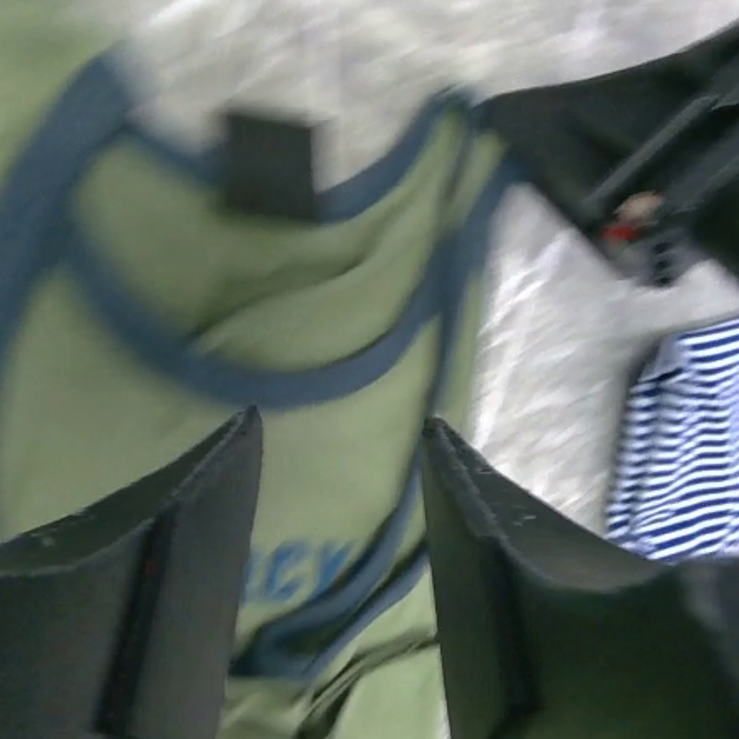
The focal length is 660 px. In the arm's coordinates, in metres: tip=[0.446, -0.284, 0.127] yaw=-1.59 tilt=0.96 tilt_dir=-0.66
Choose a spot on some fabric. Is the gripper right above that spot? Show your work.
Fabric: at (80, 314)
Going straight down, the gripper lands at: (153, 360)
Offset right in the picture: about -0.023 m
Offset up in the picture: about 0.018 m
Picture right, in the arm's axes = (cos(yaw), sin(yaw)) = (cos(-1.59), sin(-1.59)) = (-0.019, -1.000)
Picture up, in the arm's axes = (-sin(yaw), cos(yaw)) = (1.000, -0.019)
Move = offset right * picture right + offset up * picture up = -0.023 * (-0.019, -1.000) + 0.018 * (1.000, -0.019) = (0.018, 0.023) m
Goal = tip + move = (0.446, -0.284) + (0.018, 0.023) = (0.464, -0.261) m
Length of the move = sqrt(0.018^2 + 0.023^2) = 0.029 m
Lined up (within 0.02 m)? 0.029 >= 0.02, so no
